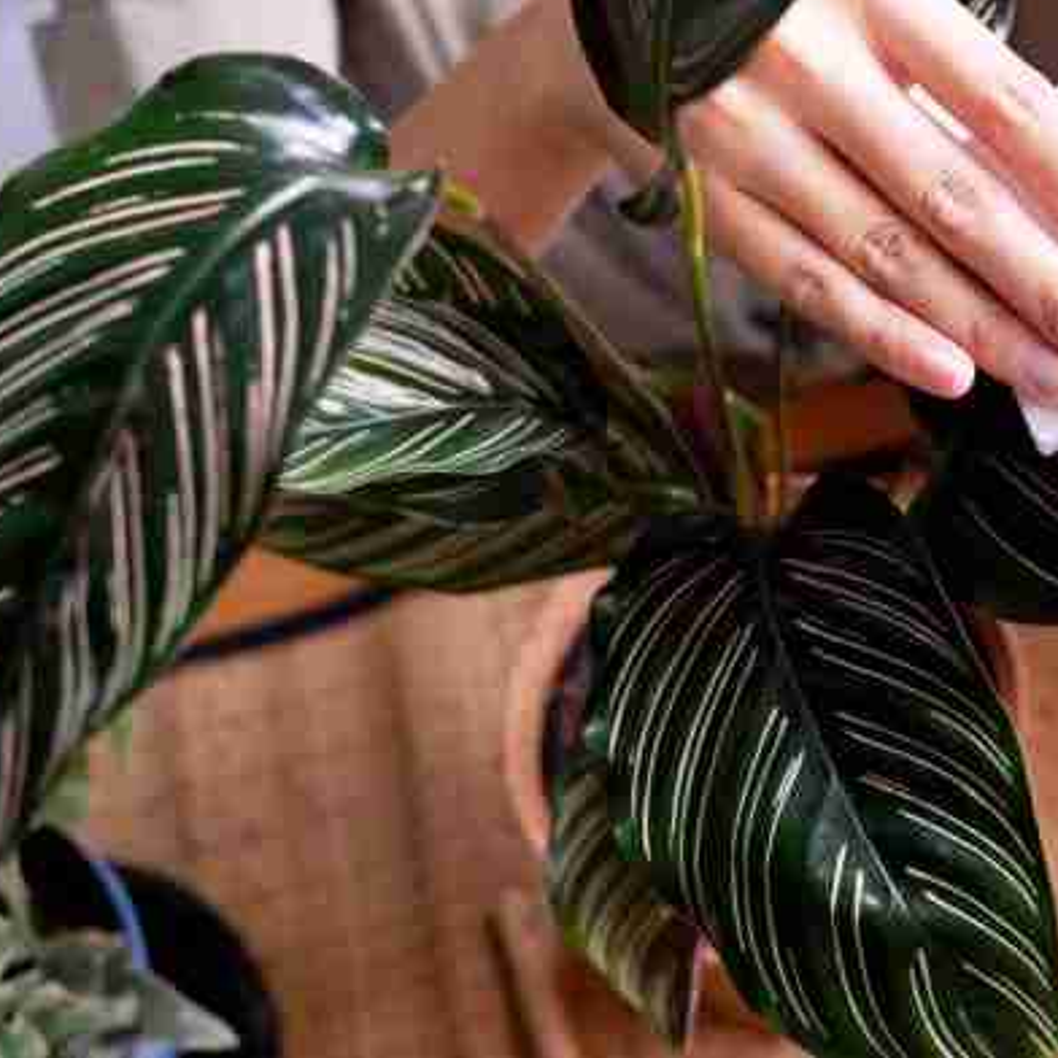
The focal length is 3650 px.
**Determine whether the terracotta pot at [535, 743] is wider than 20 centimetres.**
no

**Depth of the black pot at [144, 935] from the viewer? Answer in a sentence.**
In this image, the depth of the black pot at [144, 935] is roughly 102.4 centimetres.

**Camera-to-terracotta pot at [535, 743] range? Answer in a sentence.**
From the viewpoint of this photo, the terracotta pot at [535, 743] is 98.9 centimetres away.

